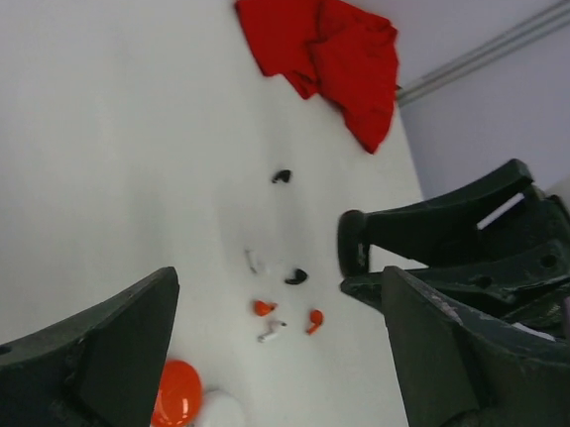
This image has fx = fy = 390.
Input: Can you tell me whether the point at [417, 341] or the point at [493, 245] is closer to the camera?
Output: The point at [417, 341].
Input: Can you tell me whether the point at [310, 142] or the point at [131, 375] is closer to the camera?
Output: The point at [131, 375].
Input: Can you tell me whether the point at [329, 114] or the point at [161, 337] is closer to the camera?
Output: The point at [161, 337].
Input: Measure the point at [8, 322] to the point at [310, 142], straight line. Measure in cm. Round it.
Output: About 42 centimeters.
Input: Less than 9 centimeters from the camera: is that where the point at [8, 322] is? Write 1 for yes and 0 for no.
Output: 0
